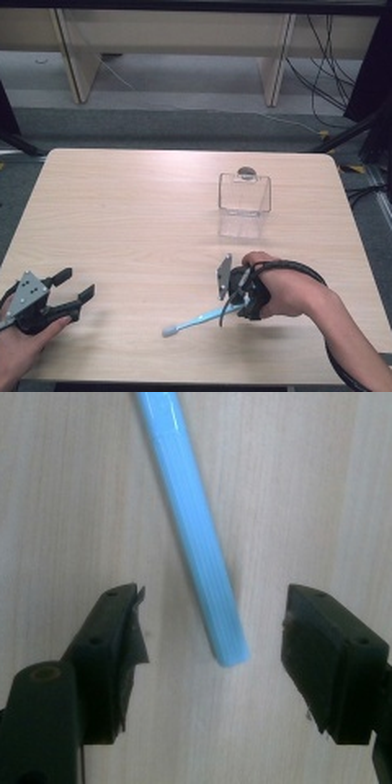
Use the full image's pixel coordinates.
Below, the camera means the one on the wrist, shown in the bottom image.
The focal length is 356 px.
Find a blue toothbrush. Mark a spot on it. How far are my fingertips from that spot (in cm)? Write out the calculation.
Where the fingertips would meet: pixel (207, 608), depth ≈ 11.2 cm
Blue toothbrush: pixel (193, 528), depth ≈ 12.8 cm
Forward = object depth - fingertip depth = 12.8 - 11.2 = 1.6 cm
Right of the fingertips ≈ -0.4 cm
Down from the fingertips ≈ -2.8 cm
Straight-line distance = sqrt(forward^2 + right^2 + down^2) = sqrt(1.6^2 + (-0.4)^2 + (-2.8)^2) = 3.2 cm
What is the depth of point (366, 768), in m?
0.168
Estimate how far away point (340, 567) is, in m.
0.144
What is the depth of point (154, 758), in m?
0.155
